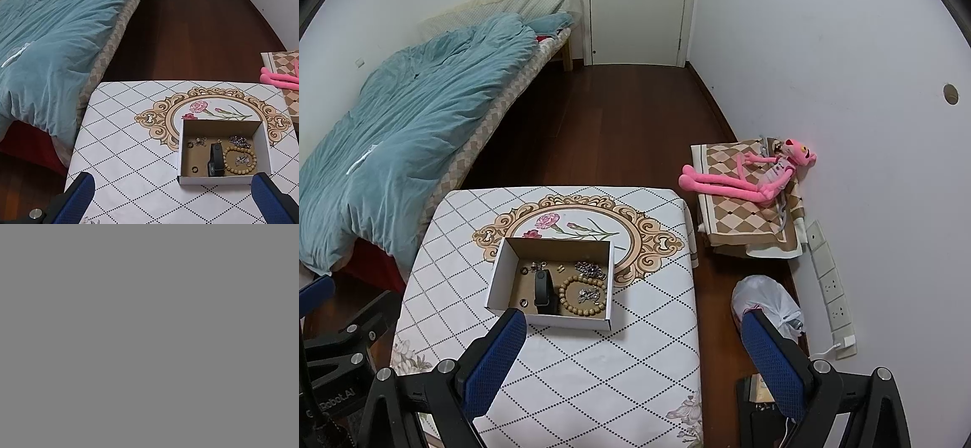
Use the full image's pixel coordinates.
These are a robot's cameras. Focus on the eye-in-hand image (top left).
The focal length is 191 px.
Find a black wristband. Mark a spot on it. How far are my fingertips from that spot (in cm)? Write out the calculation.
Where the fingertips would meet: pixel (171, 167), depth: about 13.1 cm
Black wristband: pixel (216, 160), depth: about 35.6 cm
Ahead = object depth - fingertip depth = 35.6 - 13.1 = 22.5 cm
Right of the fingertips: about 8.7 cm
Down from the fingertips: about 4.7 cm
Straight-line distance = sqrt(ahead^2 + right^2 + down^2) = sqrt(22.5^2 + 8.7^2 + 4.7^2) = 24.6 cm
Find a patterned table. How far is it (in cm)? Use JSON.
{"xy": [139, 186], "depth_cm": 38.5}
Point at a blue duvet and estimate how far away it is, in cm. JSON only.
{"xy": [31, 53], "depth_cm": 40.2}
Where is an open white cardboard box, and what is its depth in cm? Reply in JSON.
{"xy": [263, 143], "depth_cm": 36.2}
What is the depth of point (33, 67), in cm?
39.1
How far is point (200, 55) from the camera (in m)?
1.294
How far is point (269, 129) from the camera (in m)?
0.443
